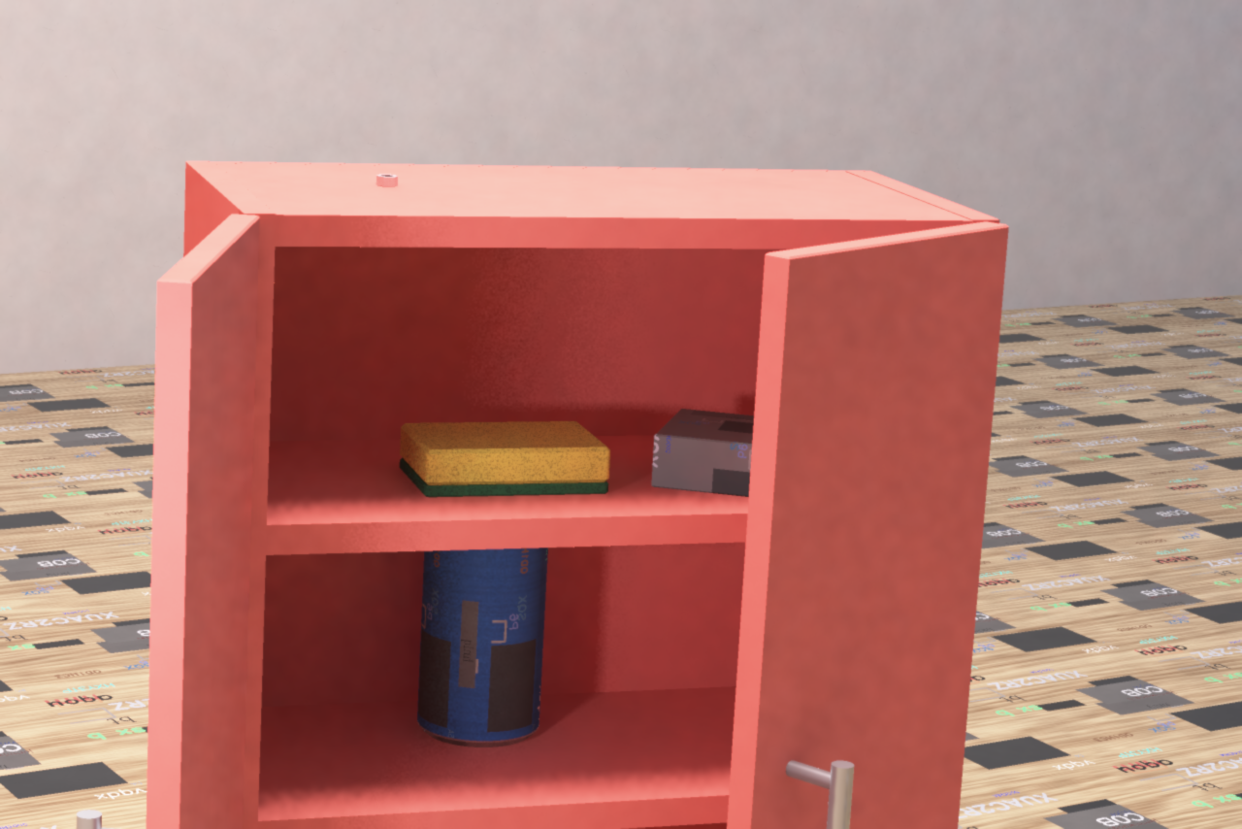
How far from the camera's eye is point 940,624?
4.799 ft

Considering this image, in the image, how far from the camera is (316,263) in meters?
1.534

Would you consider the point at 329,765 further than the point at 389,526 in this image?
Yes

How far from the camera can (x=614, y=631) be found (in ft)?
5.357

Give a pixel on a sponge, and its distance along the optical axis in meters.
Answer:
(504,458), 1.453 meters

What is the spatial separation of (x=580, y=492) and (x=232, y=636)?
21.8 centimetres

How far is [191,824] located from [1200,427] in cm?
288.5

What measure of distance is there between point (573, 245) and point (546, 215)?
19 mm

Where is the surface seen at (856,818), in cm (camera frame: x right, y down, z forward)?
(11.7, 20.1, 143.5)

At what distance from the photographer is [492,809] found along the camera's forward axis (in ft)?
4.742

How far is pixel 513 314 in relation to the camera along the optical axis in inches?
61.93

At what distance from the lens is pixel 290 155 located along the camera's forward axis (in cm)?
402.6

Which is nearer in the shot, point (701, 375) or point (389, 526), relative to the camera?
point (389, 526)

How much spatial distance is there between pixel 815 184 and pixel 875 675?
0.931ft

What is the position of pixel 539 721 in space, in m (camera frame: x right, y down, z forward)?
(-0.044, 0.166, 1.559)

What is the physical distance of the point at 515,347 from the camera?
5.176 ft

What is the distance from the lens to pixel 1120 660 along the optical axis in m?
2.849

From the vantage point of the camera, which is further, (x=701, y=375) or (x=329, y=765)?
(x=701, y=375)
